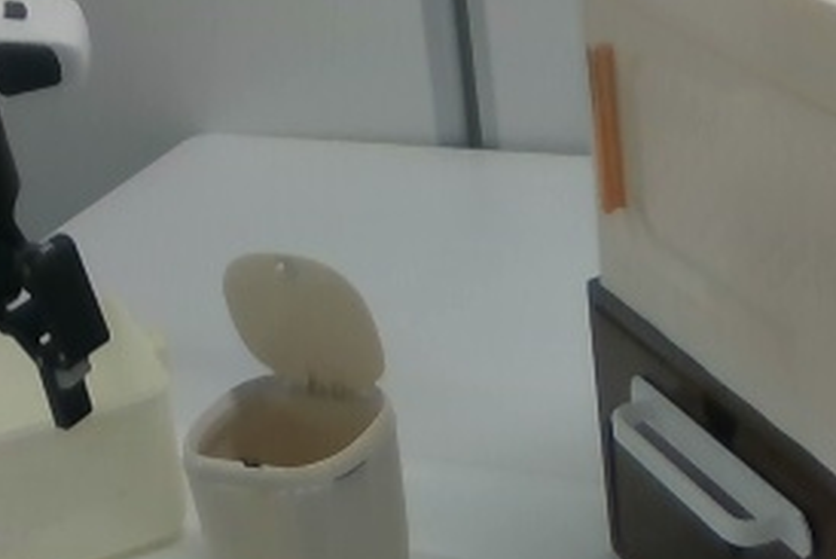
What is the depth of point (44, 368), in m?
0.929
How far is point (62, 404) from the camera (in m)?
0.942
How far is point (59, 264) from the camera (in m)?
0.891
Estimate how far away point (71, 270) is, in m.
0.897
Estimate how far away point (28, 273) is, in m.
0.885
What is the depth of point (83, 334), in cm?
91.2
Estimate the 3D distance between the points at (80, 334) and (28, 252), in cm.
5.0
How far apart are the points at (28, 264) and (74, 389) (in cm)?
7.9
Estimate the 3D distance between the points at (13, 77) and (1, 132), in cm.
4.7
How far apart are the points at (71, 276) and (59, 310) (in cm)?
1.8
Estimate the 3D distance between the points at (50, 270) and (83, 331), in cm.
3.8
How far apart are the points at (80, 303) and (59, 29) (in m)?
0.130
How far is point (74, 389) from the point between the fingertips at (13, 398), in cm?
6.1
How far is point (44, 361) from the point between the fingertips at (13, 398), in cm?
6.8
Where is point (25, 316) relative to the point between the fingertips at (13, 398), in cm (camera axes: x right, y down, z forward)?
2.0, -3.5, -6.4
